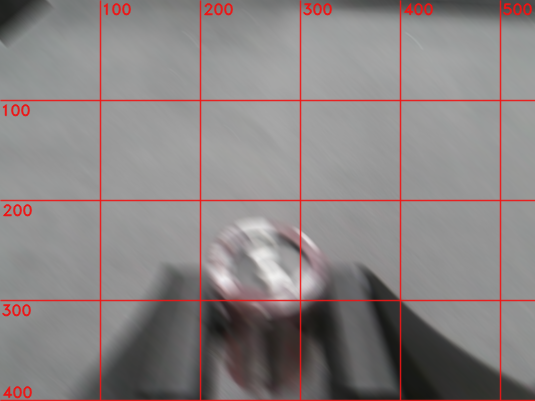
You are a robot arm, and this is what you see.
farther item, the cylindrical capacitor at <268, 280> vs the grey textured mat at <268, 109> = grey textured mat
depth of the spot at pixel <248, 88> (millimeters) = 689
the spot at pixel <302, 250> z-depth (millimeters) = 109
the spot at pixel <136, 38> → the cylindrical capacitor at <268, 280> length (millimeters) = 794
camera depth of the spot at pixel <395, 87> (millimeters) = 681
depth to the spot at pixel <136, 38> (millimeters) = 792
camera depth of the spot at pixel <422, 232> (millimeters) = 503
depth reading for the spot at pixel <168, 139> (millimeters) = 613
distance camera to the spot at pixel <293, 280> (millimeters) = 103
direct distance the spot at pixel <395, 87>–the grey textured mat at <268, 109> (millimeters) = 216
